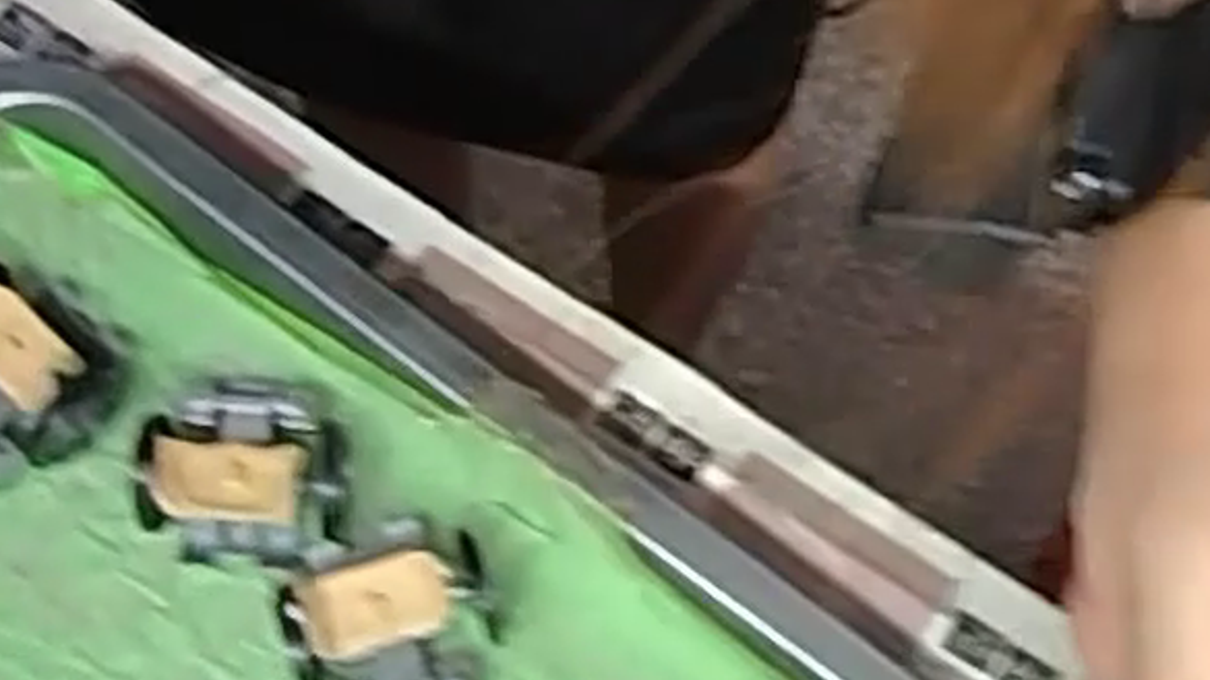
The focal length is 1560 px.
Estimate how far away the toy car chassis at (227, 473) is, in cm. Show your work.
Endpoints: (131, 473), (347, 473)
Physical size ≈ 5.0 cm
Apparent size = 347 - 131 = 216 px
Depth = focal length * physical size / apparent size = 1560 * 5.0 / 216 = 36.1 cm
